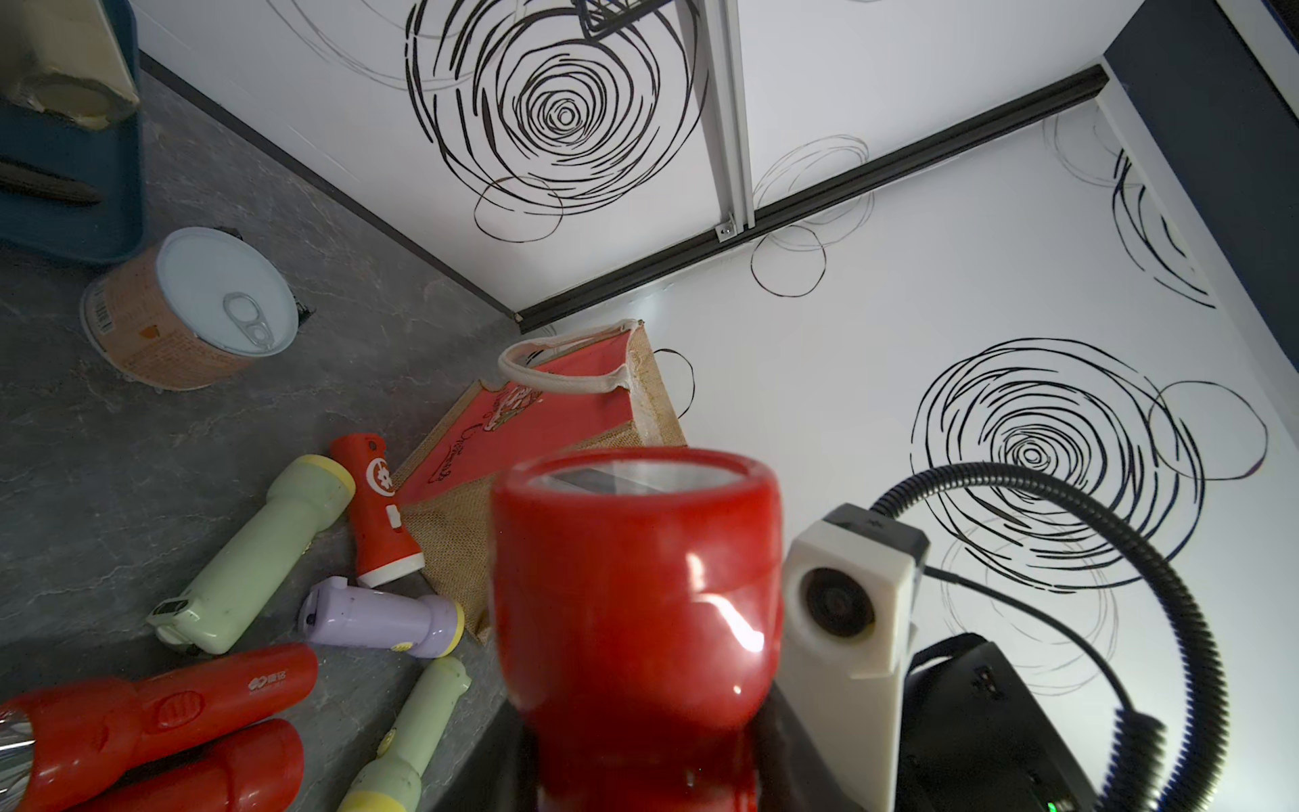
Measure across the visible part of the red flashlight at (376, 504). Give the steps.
Actual size ≈ 11.3 cm
Endpoints: (361, 434), (392, 579)
Size in pixels = √((392 - 361)² + (579 - 434)²) = 148 px
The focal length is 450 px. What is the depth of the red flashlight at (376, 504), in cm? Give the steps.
Distance = focal length × actual size / size in pixels = 450 × 11.3 / 148 = 34.4 cm
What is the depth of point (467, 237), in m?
0.63
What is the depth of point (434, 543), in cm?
42.4
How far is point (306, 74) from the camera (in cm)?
39.5
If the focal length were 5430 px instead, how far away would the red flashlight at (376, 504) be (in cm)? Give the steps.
Distance = focal length × actual size / size in pixels = 5430 × 11.3 / 148 = 414.6 cm
